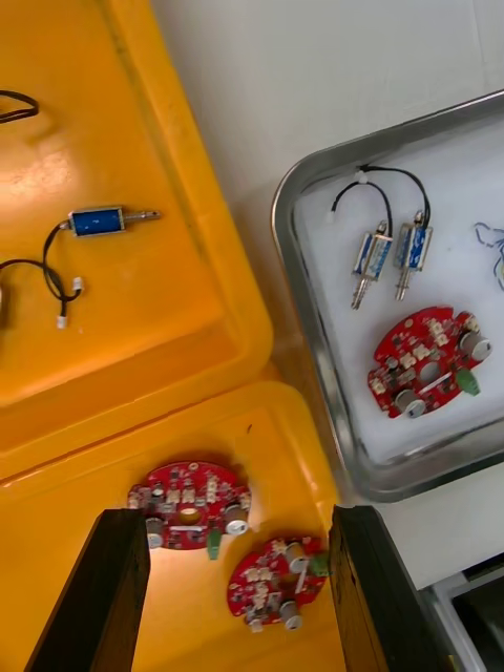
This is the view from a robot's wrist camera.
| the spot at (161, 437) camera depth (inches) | 9.1 |
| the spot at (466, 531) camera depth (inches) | 14.3 |
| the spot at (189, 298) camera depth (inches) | 10.9 |
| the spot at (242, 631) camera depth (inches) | 14.2 |
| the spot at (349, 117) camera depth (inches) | 10.3 |
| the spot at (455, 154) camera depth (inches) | 10.8 |
